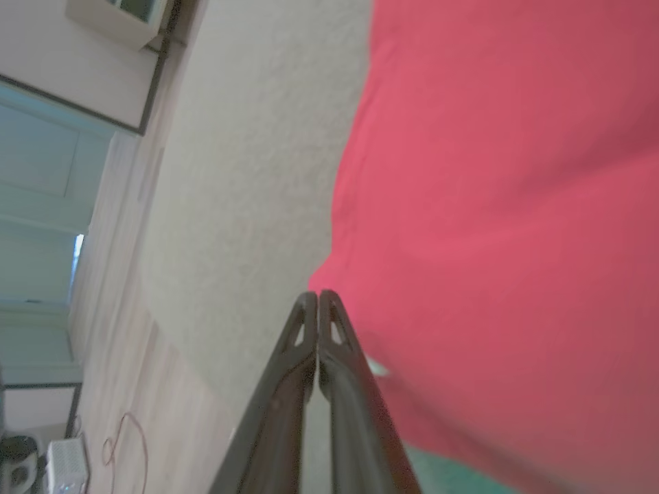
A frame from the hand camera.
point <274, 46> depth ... 27 cm
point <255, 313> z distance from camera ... 22 cm
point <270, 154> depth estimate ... 24 cm
